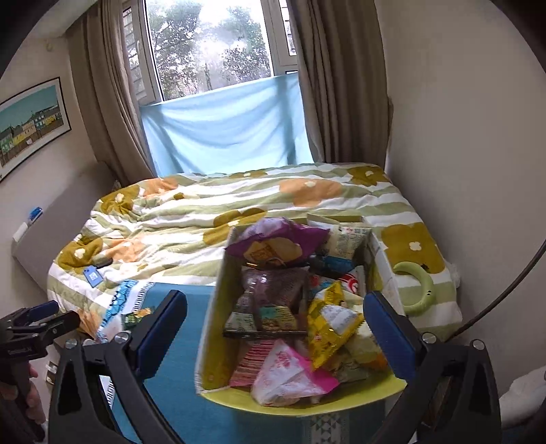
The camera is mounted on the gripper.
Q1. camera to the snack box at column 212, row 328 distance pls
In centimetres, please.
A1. 23.8

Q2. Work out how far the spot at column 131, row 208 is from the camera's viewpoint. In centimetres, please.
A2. 105.1

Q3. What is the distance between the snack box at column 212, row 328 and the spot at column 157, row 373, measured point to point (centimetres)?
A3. 21.9

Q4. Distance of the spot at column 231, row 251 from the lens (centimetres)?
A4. 32.7

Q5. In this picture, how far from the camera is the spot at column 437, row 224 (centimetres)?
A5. 72.4

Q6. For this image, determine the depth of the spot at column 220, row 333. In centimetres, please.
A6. 25.1

